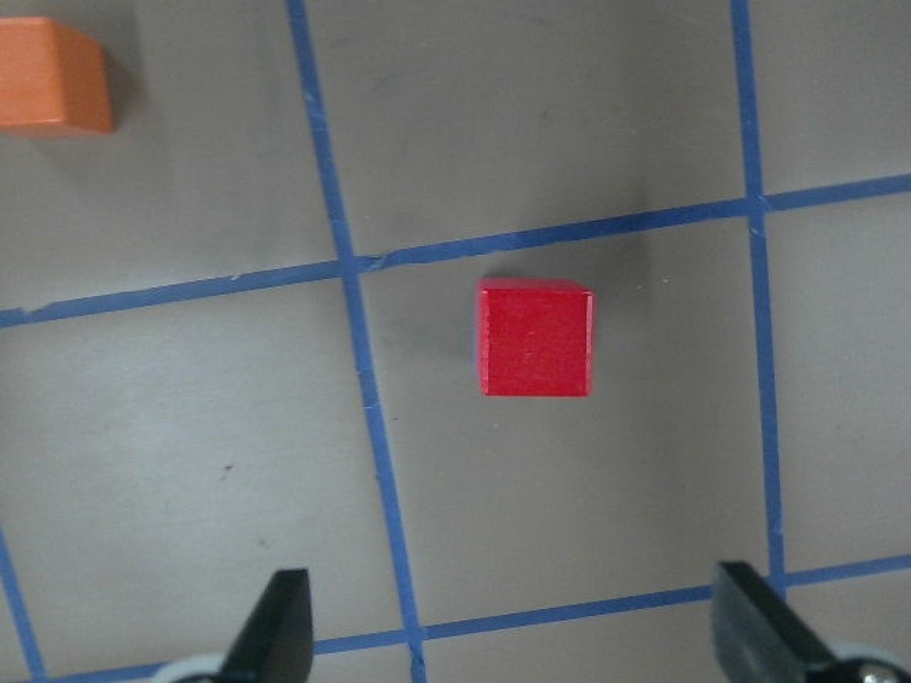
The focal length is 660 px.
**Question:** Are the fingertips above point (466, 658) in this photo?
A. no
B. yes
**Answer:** B

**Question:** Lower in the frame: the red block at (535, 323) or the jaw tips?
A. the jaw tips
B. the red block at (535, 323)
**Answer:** A

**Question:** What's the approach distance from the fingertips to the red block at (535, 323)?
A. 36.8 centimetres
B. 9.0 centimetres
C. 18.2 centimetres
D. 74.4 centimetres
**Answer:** C

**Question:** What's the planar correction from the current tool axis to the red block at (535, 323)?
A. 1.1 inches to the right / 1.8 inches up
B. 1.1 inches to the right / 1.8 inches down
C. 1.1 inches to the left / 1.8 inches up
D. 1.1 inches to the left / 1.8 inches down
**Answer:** A

